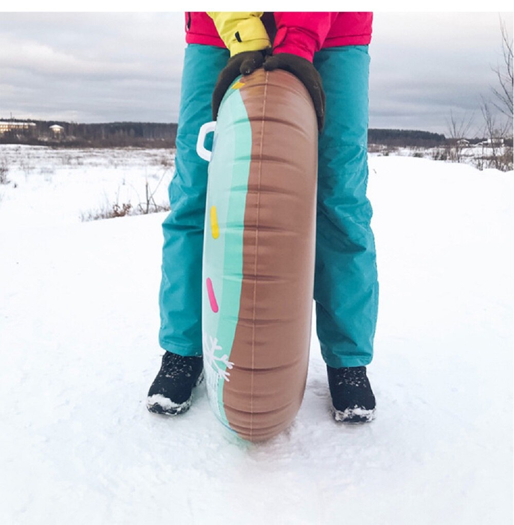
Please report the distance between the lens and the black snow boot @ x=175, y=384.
2.01 m
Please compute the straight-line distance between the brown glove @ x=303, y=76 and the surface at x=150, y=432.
0.97 m
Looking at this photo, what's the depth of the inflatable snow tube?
1.64 m
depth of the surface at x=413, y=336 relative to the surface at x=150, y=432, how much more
0.56 m
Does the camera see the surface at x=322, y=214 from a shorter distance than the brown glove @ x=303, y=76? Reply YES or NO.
NO
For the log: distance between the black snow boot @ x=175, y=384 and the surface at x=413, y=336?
0.88 m
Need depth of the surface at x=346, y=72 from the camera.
1.92 m
